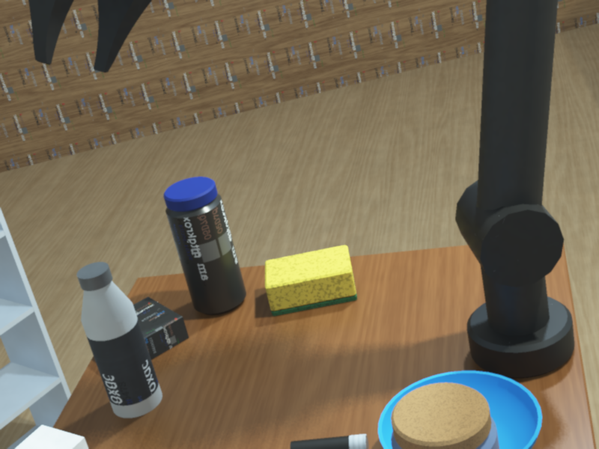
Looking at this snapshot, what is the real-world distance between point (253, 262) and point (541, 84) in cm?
201.5

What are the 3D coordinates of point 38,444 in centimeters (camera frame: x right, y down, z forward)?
(-22.5, 19.0, 85.3)

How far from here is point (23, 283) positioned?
1.98m

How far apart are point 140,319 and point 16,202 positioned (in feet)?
8.56

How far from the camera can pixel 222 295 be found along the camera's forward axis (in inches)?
42.28

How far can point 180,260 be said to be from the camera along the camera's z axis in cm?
107.1

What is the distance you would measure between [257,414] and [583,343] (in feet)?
4.53

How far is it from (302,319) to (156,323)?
15.3cm

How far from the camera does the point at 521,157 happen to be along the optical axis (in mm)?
807

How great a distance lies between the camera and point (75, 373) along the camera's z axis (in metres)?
2.44

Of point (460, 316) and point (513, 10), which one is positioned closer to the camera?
point (513, 10)

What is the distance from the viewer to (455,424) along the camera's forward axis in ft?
2.11

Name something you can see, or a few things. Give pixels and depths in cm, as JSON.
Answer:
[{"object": "sponge", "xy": [309, 280], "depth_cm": 104.5}]

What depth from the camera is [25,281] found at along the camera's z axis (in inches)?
77.87

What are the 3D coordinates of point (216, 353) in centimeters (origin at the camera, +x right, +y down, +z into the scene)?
(-8.6, 13.3, 102.2)

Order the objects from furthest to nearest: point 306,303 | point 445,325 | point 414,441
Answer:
point 306,303
point 445,325
point 414,441

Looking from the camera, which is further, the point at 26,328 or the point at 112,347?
the point at 26,328

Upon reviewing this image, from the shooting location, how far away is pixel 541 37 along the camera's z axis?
0.77 meters
